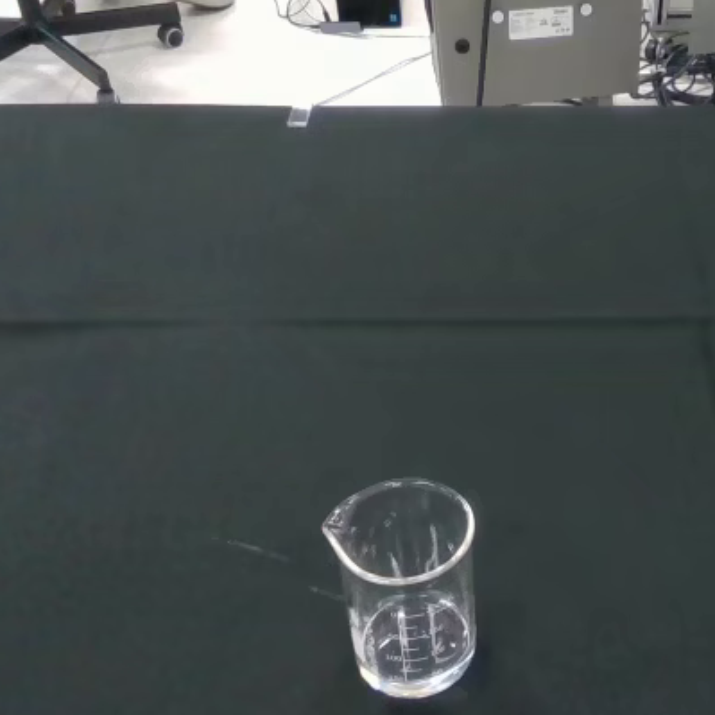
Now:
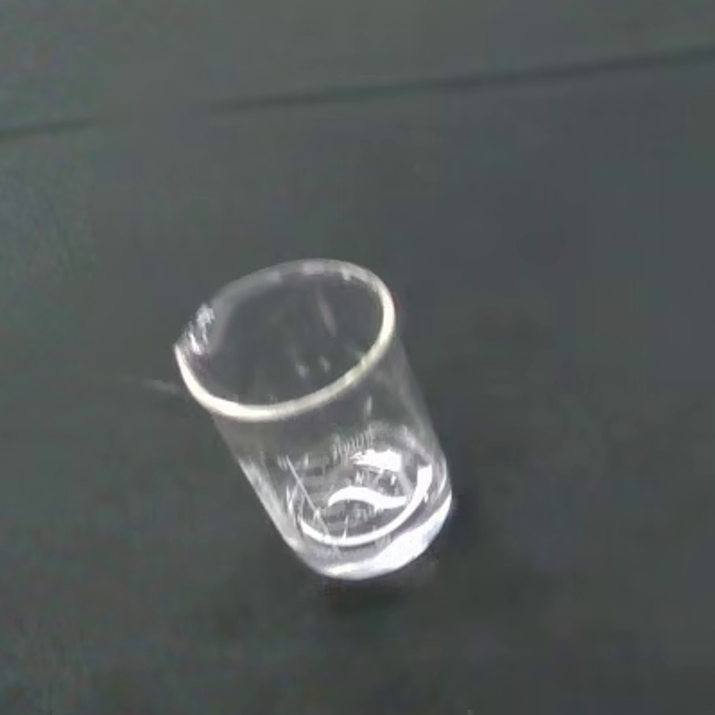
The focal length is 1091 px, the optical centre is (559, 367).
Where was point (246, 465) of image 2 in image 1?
[353, 613]
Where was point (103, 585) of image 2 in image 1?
[218, 693]
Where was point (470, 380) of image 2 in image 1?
[483, 558]
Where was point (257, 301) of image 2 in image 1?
[371, 501]
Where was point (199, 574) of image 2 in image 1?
[292, 689]
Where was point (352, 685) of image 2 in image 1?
out of view
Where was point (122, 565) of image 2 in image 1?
[232, 679]
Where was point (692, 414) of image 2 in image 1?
[641, 596]
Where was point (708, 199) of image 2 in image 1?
[648, 437]
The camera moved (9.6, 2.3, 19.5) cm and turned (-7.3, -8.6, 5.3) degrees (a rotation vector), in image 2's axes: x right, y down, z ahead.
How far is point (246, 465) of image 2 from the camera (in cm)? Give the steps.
In image 1: (353, 613)
Lens distortion: small
Without the rotation = (353, 613) rotated by (7.3, 8.6, -5.3) degrees = (538, 477)
Shift in x = 538 - 246 = 292 px
Pixels from centre = 538 - 559 = -21 px
Depth = (focal length * move right - pixels from centre * move ahead) / shift = (1091 * 9.6 - (-21) * 19.5) / 292 = (10473.6 - (-409.5)) / 292 = 10883.1 / 292 = 37.3 cm
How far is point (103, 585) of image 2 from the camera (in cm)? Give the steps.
In image 1: (218, 693)
Lens distortion: small
Without the rotation = (218, 693) rotated by (7.3, 8.6, -5.3) degrees = (421, 559)
Shift in x = 421 - 103 = 318 px
Pixels from centre = 421 - 559 = -138 px
Depth = (focal length * move right - pixels from centre * move ahead) / shift = (1091 * 9.6 - (-138) * 19.5) / 318 = (10473.6 - (-2691)) / 318 = 13164.6 / 318 = 41.4 cm
